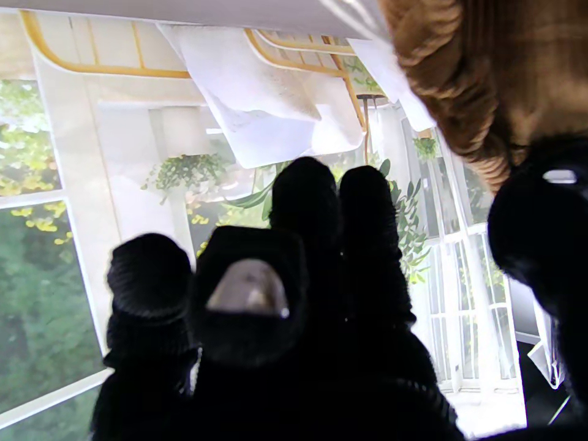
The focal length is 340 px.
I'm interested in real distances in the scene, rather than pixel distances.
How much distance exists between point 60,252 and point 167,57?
28.6 centimetres

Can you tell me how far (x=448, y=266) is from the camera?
2.824 feet

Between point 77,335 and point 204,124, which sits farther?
point 204,124

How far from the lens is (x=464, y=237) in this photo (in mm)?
908

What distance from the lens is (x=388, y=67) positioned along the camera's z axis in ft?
2.293

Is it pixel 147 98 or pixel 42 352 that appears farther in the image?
pixel 147 98

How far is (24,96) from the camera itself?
359mm

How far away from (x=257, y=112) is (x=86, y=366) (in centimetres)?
40.5

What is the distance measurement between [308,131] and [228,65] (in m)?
0.167

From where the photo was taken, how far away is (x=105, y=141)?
397mm

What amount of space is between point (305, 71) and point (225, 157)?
22.7 centimetres

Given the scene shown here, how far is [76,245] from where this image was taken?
37.5 centimetres

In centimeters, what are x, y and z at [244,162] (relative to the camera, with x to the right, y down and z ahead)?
(-7.4, -8.7, 50.1)

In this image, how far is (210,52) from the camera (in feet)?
1.577

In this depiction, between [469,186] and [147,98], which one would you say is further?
[469,186]

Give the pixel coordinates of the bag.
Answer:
[524,67]

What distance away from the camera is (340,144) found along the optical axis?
62.6 centimetres

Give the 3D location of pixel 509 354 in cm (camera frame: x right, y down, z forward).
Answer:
(65.3, 40.7, 102.8)
